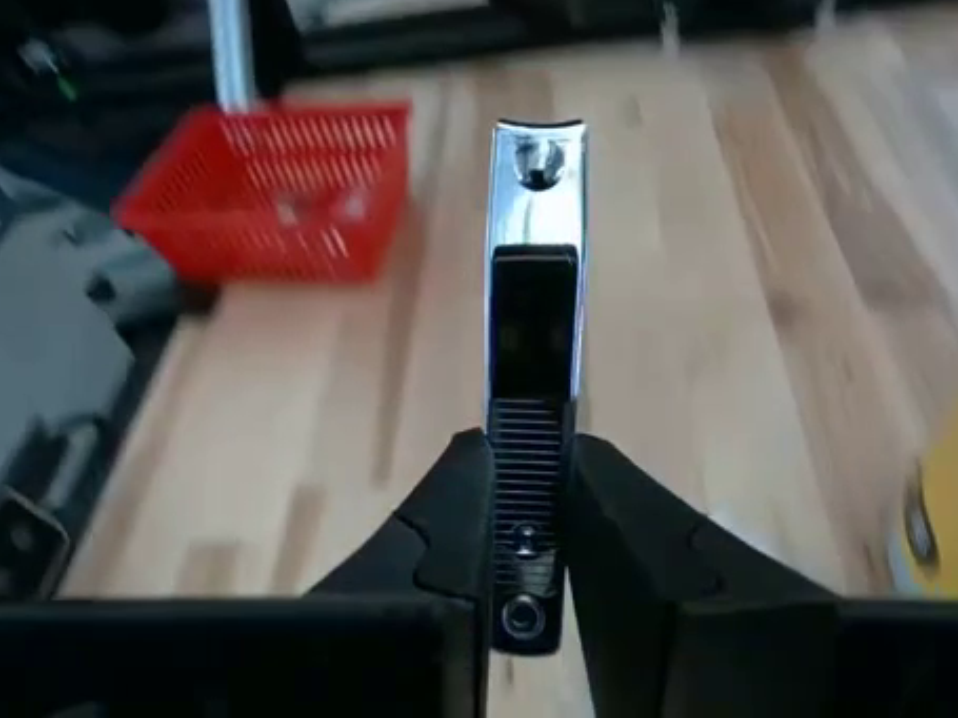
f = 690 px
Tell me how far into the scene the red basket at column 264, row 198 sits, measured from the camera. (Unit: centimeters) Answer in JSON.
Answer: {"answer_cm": 46.8}
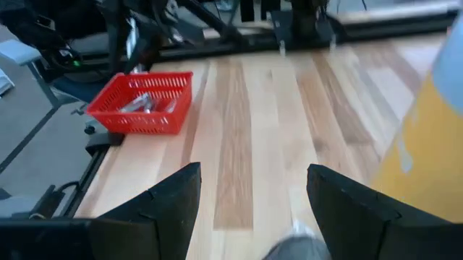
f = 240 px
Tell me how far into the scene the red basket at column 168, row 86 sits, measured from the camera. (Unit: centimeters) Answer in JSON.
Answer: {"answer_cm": 43.6}
